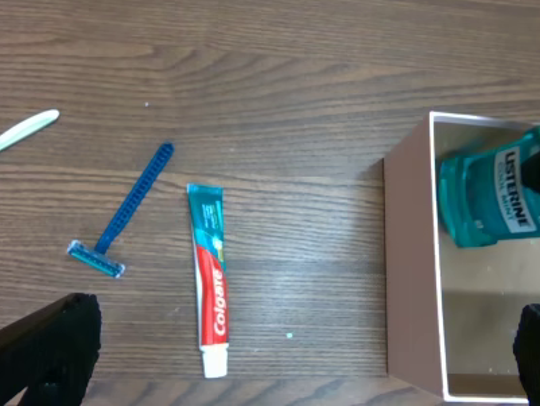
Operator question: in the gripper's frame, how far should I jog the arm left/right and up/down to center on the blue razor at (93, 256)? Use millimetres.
163mm to the left, 138mm down.
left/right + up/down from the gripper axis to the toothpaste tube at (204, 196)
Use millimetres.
82mm to the left, 106mm down.
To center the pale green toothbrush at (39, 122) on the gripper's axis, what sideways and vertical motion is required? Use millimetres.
222mm to the left, 56mm down.
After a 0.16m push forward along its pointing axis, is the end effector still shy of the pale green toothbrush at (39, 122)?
Yes.
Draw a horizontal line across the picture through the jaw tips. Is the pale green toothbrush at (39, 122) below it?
No.
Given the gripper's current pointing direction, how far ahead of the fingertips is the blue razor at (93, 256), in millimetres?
197mm.
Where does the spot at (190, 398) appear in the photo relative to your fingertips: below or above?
Below.
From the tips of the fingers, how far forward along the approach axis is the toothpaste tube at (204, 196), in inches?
9.3in.
